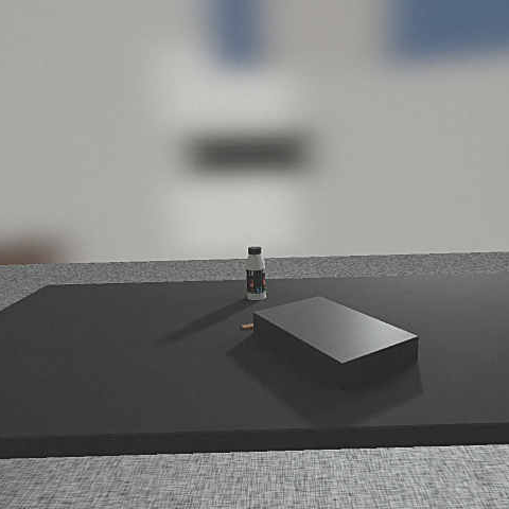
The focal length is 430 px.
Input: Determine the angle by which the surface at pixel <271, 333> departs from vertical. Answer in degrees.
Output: 0 degrees
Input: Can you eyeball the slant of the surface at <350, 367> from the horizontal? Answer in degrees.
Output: 89 degrees
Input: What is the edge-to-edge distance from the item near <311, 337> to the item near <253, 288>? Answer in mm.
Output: 158 mm
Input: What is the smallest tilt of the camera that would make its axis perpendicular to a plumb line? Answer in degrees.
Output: 13 degrees
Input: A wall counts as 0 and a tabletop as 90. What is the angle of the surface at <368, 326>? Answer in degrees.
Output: 90 degrees
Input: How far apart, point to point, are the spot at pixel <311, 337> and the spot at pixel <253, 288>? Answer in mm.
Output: 328 mm
